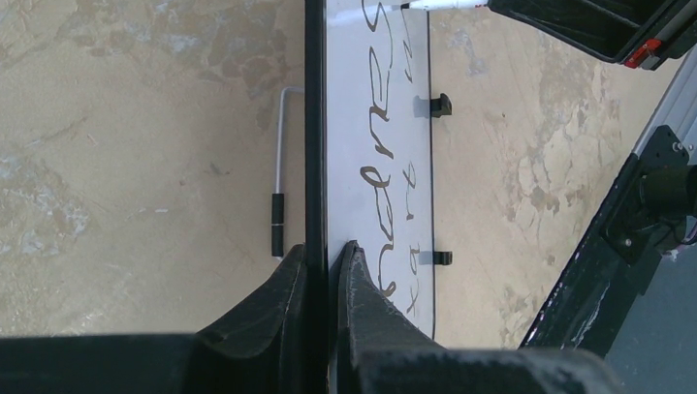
The z-distance from the camera to the spot at pixel column 656, row 42 is 21.7 cm.
The Euclidean distance from the spot at pixel column 350, row 132 to the spot at pixel column 138, row 322 measures 26.7 cm.
Going straight from the spot at pixel column 110, row 40 to the spot at pixel column 656, row 42 covers 36.6 cm.
The spot at pixel column 155, row 245 has a depth from the camera of 32.8 cm.
By my estimate, the spot at pixel column 350, row 132 is 14.8 cm from the camera.
